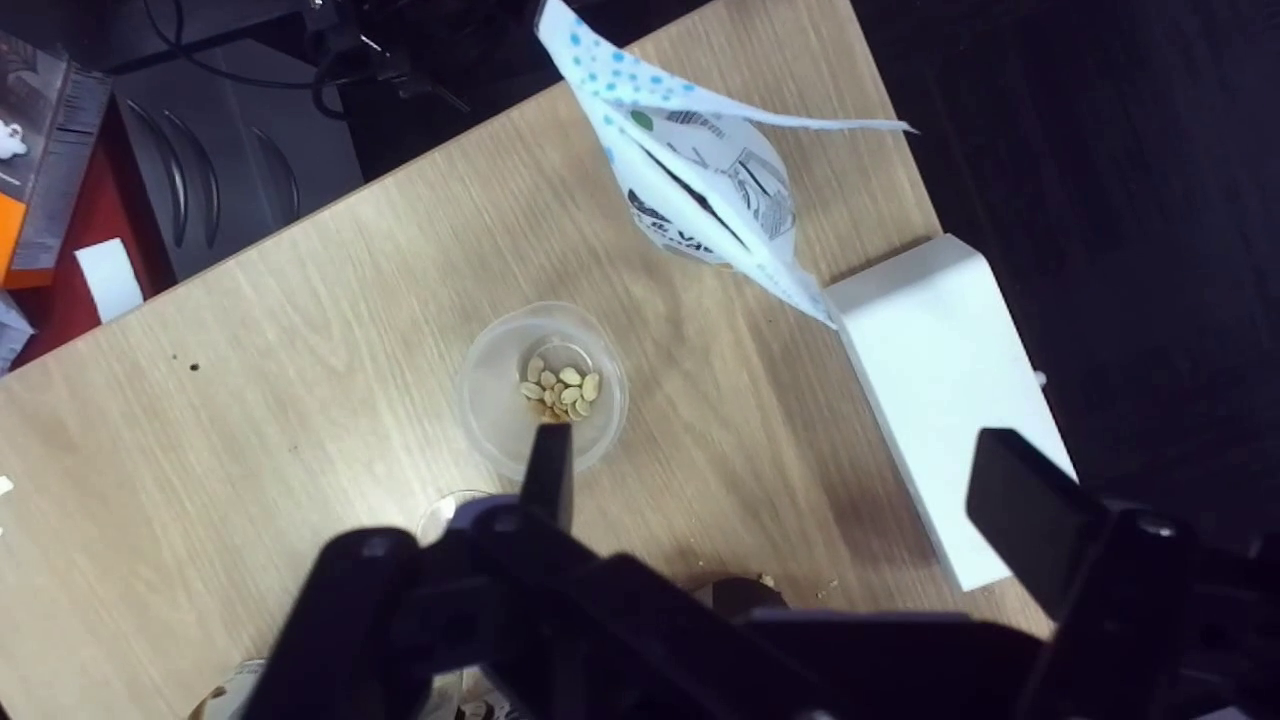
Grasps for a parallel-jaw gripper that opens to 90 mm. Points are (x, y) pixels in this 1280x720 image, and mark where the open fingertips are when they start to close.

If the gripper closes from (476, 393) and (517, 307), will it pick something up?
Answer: No

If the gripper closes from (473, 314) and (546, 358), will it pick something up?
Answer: Yes

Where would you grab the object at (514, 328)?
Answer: [[459, 351], [503, 385]]

